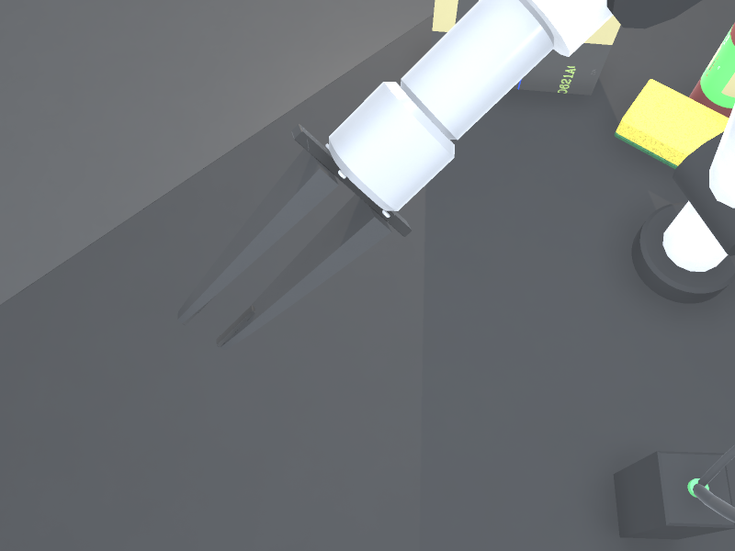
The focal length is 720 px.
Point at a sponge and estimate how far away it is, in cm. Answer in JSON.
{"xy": [668, 124], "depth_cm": 79.0}
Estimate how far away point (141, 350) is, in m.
0.728
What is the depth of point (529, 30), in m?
0.346
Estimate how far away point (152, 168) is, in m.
1.528
